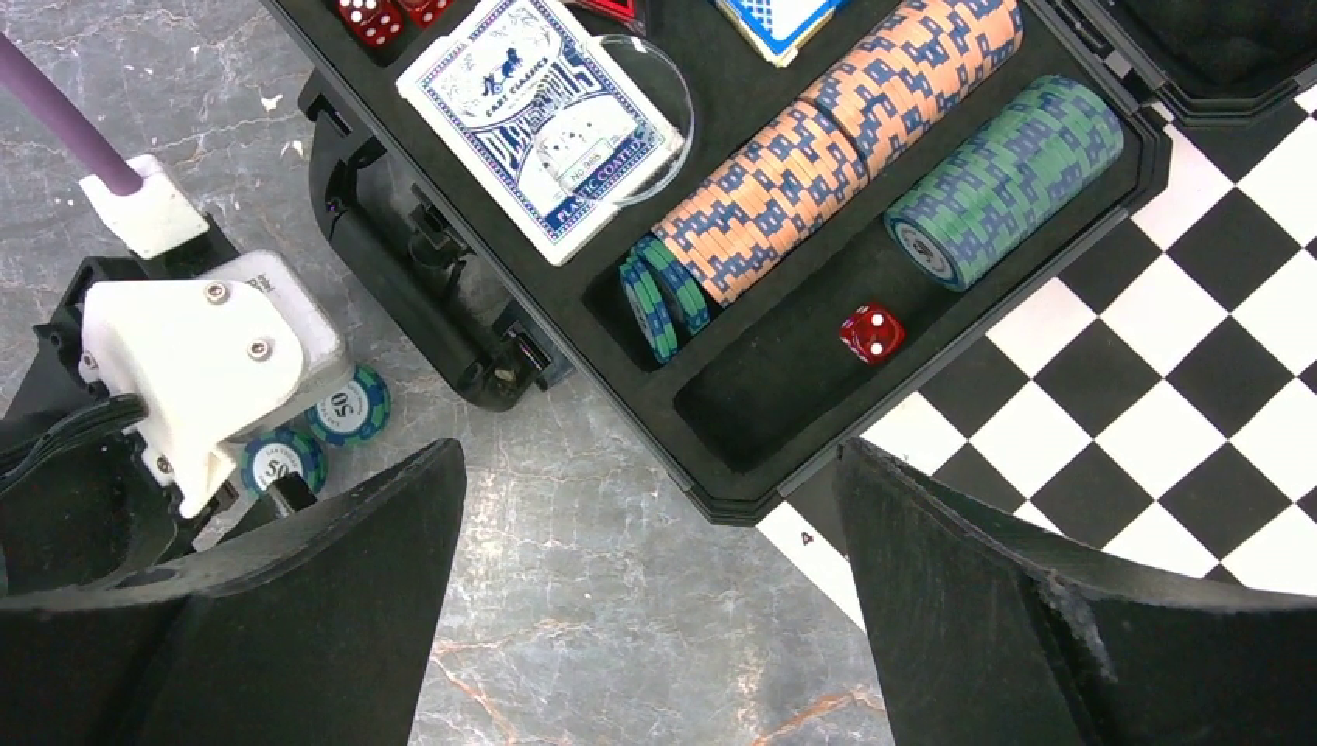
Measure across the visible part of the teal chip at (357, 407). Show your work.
Physical span ≈ 4.1 cm
Endpoints: (322, 440), (384, 384)
Span in pixels = √((384 − 322)² + (440 − 384)²) = 84 px
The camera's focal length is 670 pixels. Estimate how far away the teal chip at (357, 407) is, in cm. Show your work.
Distance from the camera = focal length × physical span / span in pixels = 670 × 4.1 / 84 = 32.7 cm
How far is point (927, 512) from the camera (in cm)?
10.0
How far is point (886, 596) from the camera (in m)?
0.117
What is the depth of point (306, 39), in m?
0.259
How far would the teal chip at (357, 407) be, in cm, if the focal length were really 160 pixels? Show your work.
Distance from the camera = focal length × physical span / span in pixels = 160 × 4.1 / 84 = 7.8 cm
